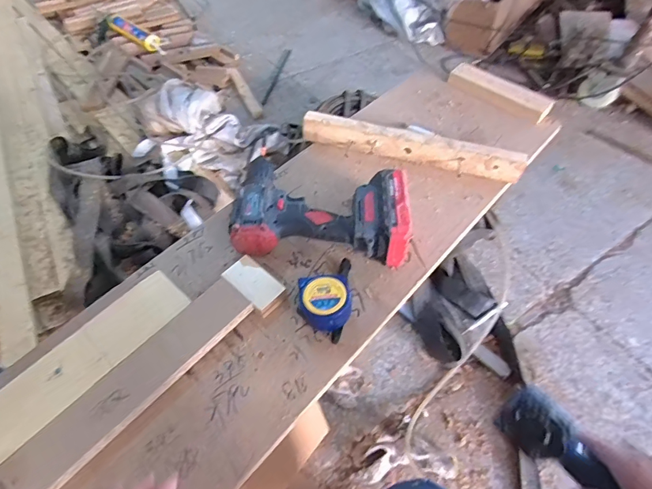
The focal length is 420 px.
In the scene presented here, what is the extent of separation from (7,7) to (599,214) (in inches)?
90.37

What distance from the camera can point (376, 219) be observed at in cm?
51.0

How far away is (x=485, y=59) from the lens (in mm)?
1674

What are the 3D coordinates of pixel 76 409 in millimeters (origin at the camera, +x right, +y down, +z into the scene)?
(-254, 168, 420)

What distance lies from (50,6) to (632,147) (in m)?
2.224

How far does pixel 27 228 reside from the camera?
3.317 feet

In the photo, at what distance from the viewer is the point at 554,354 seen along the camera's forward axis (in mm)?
952

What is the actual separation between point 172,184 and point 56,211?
28.6 cm

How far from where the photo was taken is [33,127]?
1.236 m

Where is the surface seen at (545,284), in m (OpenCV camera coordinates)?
(0.544, 0.098, 1.071)

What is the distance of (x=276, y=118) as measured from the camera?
1.429m

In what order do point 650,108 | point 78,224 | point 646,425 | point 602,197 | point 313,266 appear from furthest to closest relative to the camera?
point 650,108, point 602,197, point 78,224, point 646,425, point 313,266

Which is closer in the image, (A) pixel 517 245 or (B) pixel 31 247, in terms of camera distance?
(B) pixel 31 247

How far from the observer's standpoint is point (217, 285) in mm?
509

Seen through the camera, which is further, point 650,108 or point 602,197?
point 650,108

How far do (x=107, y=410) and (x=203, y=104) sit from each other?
1.045m

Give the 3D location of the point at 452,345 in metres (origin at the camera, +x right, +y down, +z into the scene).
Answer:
(0.268, 0.216, 0.912)

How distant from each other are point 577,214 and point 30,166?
1.531 m

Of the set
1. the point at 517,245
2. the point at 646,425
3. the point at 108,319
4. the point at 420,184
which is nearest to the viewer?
the point at 108,319

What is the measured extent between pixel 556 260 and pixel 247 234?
90.9 centimetres

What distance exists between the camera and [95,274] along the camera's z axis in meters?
0.911

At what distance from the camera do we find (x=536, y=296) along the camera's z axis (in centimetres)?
104.7
